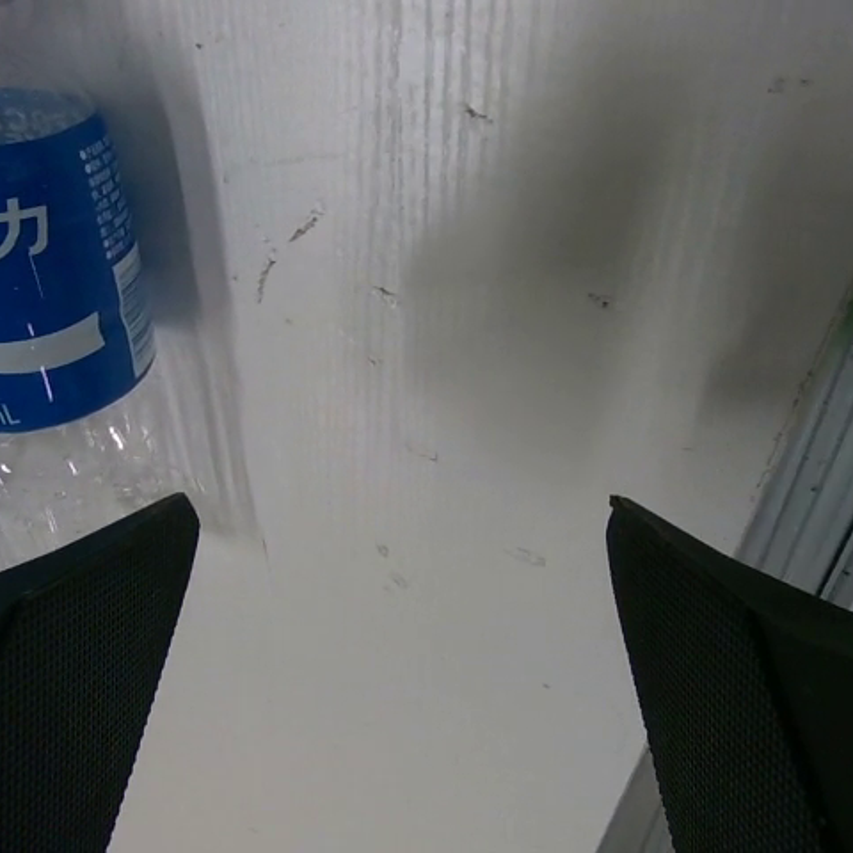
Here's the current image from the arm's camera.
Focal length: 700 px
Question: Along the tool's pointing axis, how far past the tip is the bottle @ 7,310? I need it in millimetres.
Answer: 37

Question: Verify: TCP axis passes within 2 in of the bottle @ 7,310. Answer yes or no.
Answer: No.

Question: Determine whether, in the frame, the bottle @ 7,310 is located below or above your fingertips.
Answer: Above.

